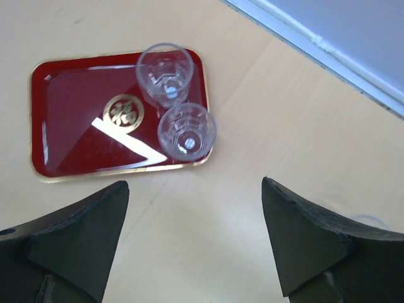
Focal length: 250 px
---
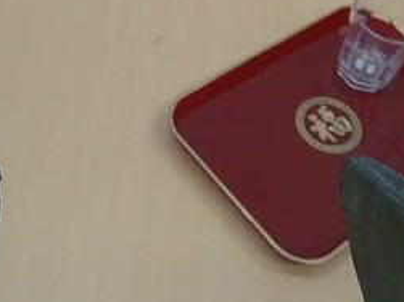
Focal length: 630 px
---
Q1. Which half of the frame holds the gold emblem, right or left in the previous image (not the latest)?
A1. Left.

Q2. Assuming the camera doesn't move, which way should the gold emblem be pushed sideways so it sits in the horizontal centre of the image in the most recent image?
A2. Left.

